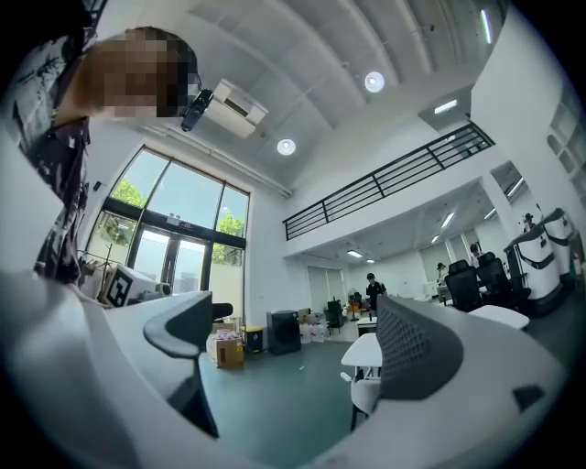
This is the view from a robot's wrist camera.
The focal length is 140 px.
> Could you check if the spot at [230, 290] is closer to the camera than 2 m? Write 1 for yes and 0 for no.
0
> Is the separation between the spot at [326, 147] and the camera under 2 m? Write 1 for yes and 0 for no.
0
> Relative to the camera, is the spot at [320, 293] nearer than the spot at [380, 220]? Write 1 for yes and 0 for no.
0
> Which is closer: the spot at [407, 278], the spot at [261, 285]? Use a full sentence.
Comparing the spot at [407, 278] with the spot at [261, 285], the nearer to the camera is the spot at [261, 285].
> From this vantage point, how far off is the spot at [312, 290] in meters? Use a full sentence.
The spot at [312, 290] sits 4.94 m from the camera.
